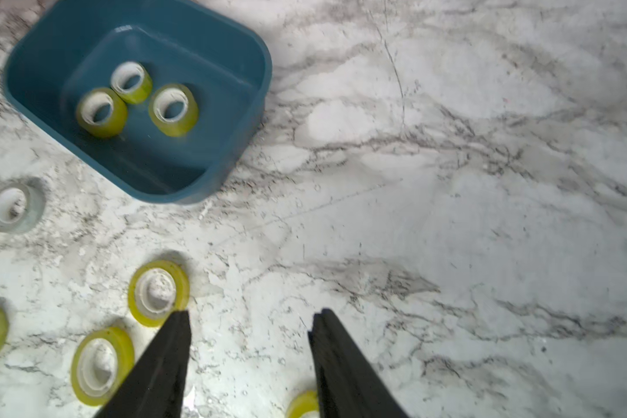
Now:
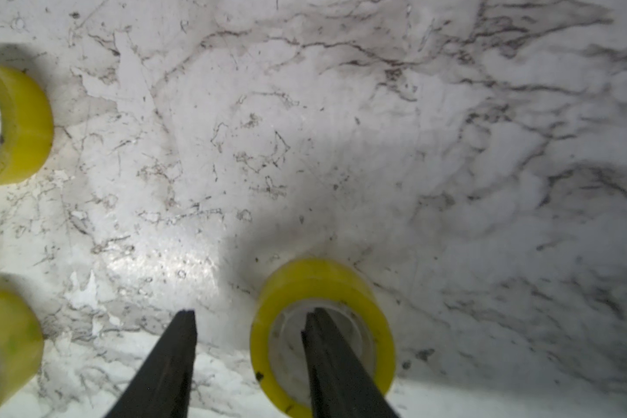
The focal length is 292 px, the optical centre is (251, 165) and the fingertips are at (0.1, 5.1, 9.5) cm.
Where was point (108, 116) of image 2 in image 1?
[218, 295]
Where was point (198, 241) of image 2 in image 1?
[256, 373]
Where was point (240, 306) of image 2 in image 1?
[275, 417]
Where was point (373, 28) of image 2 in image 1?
[344, 276]
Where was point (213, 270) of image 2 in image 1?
[262, 392]
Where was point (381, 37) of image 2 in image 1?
[348, 280]
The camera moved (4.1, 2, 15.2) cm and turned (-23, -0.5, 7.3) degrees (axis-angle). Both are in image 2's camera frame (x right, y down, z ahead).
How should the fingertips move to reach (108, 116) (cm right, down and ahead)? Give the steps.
In image 1: (218, 295)
Lens distortion: small
Without the rotation = (218, 295) rotated by (23, 0.5, -7.3) degrees = (232, 173)
Shift in x = 232 - 108 = 124 px
Pixels from centre = 232 - 251 = -19 px
Depth = (focal length × move right - pixels from centre × move ahead) / shift = (292 × 4.1 - (-19) × 15.2) / 124 = (1197.2 - (-288.8)) / 124 = 1486 / 124 = 12.0 cm
Right of the camera = (x - centre x) × depth / focal length = (108 - 251) × 12.0 / 292 = -5.9 cm
Down from the camera = (y - centre y) × depth / focal length = (116 - 165) × 12.0 / 292 = -2.0 cm
From the fingertips = (right, down, depth) - fingertips = (-5.9, -2.0, 12.0) - (0.1, 5.1, 9.5) = (-6.0, -7.1, 2.5) cm
Between the fingers? no
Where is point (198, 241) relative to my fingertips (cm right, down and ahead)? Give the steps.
In image 1: (256, 373)
Lens distortion: small
Without the rotation = (256, 373) rotated by (23, 0.5, -7.3) degrees = (273, 228)
Shift in x = 273 - 198 = 75 px
Pixels from centre = 273 - 251 = 22 px
Depth = (focal length × move right - pixels from centre × move ahead) / shift = (292 × 4.1 - 22 × 15.2) / 75 = (1197.2 - 334.4) / 75 = 862.8 / 75 = 11.5 cm
Right of the camera ≈ -2.1 cm
Down from the camera ≈ 2.8 cm
From the fingertips = (right, down, depth) - fingertips = (-2.1, 2.8, 11.5) - (0.1, 5.1, 9.5) = (-2.2, -2.3, 2.0) cm
Between the fingers? no
